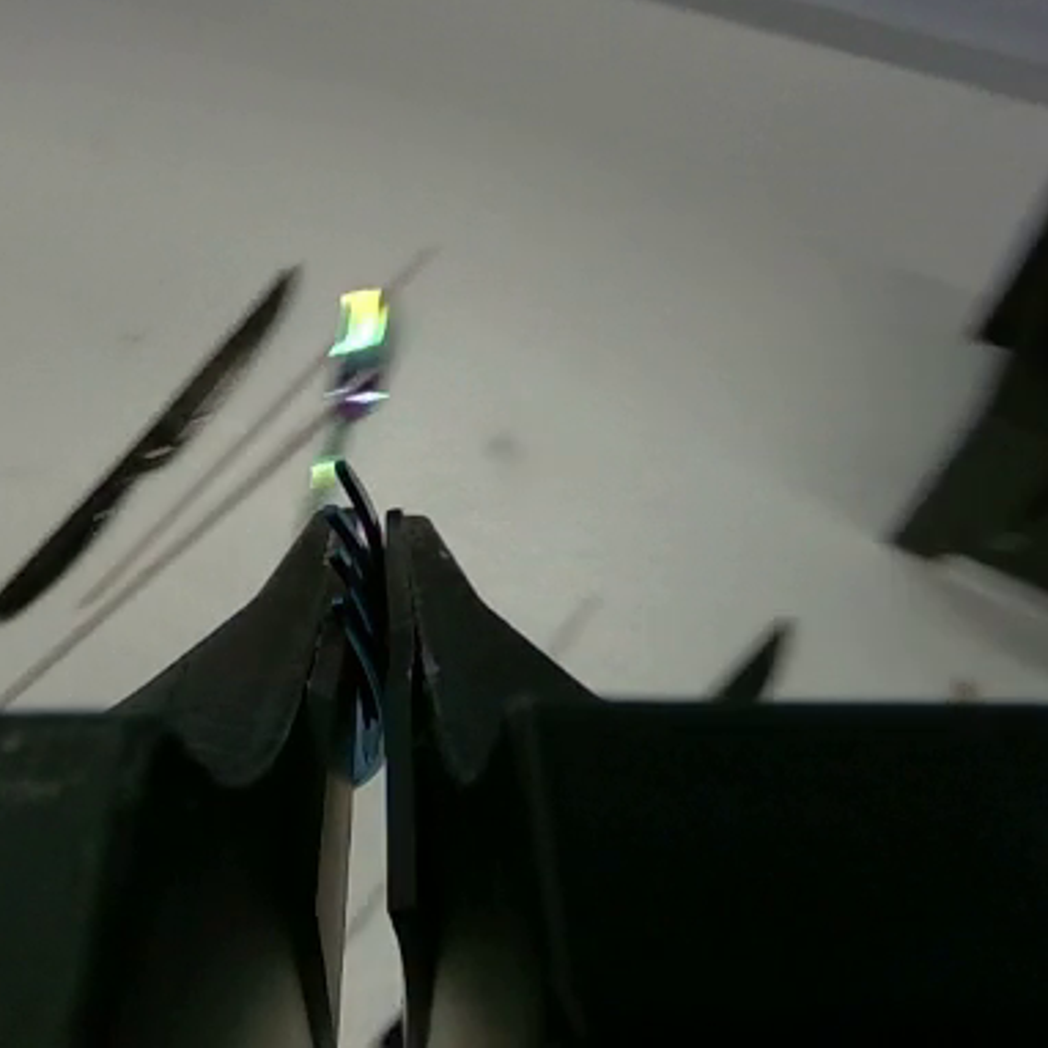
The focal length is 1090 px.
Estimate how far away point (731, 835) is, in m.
0.031
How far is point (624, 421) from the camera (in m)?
0.465
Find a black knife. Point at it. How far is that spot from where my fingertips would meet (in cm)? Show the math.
Where the fingertips would meet: pixel (369, 536), depth: about 14.9 cm
Black knife: pixel (198, 396), depth: about 51.1 cm
Forward = object depth - fingertip depth = 51.1 - 14.9 = 36.2 cm
Right of the fingertips: about -8.0 cm
Down from the fingertips: about -1.5 cm
Straight-line distance = sqrt(forward^2 + right^2 + down^2) = sqrt(36.2^2 + (-8.0)^2 + (-1.5)^2) = 37.1 cm
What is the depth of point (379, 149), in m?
0.556
